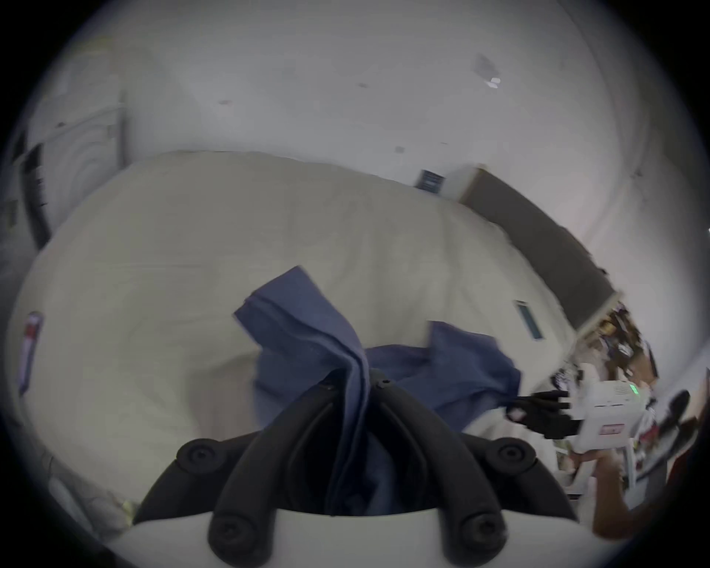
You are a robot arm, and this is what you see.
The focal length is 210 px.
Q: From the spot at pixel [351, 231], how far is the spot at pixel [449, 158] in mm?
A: 1109 mm
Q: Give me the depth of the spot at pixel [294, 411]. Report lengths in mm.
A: 67 mm
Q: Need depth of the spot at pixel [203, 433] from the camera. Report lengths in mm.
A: 162 mm
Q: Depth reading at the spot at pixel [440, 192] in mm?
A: 1328 mm
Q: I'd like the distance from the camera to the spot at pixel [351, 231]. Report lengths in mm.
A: 546 mm
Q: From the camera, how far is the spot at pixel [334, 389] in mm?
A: 81 mm
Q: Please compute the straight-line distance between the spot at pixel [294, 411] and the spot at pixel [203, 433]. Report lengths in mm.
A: 222 mm
